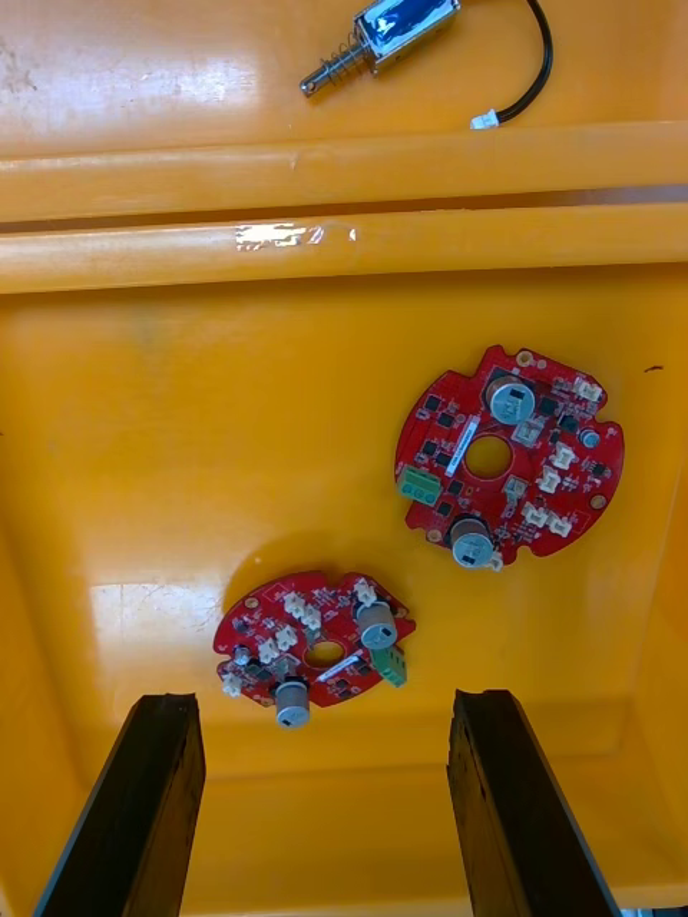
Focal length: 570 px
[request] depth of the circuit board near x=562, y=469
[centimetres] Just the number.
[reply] 22.8
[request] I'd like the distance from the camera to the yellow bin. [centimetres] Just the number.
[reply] 21.7
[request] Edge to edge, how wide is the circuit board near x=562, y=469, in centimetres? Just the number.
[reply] 9.1
